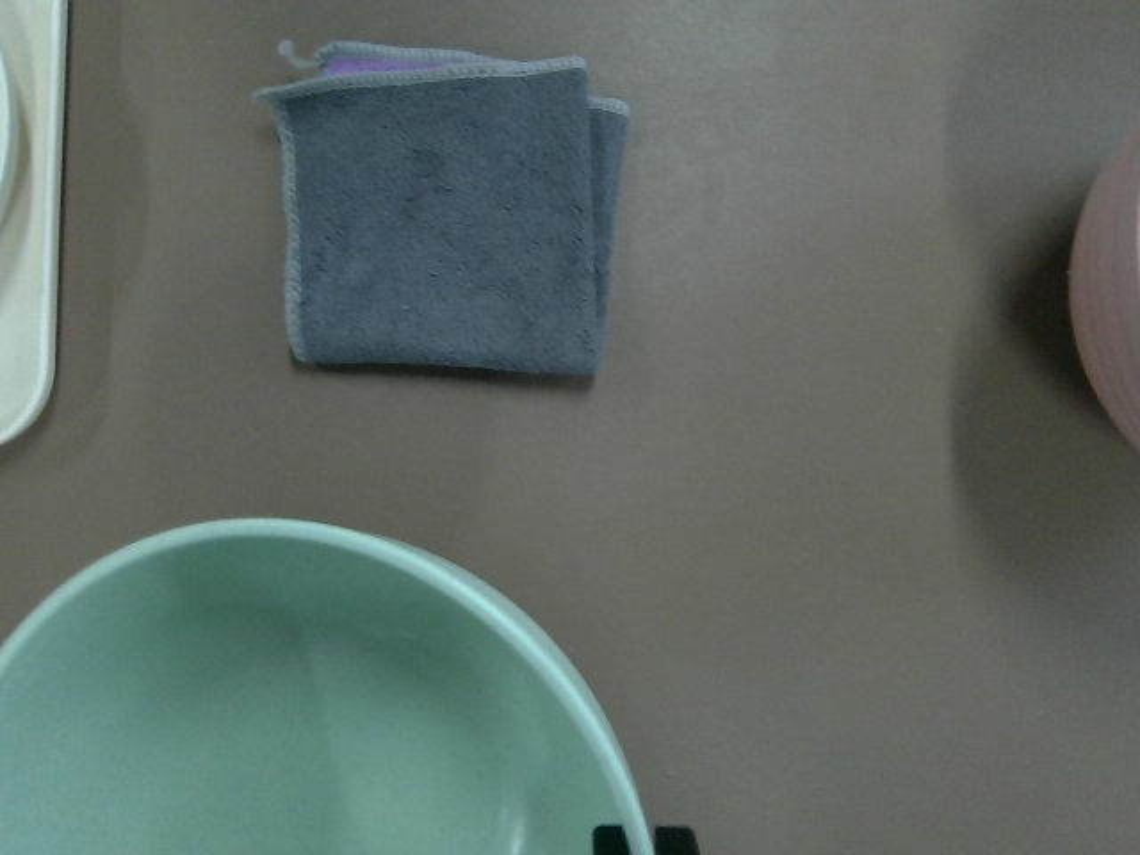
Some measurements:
What's the grey cloth's width, in cm? -> approximately 12.9 cm
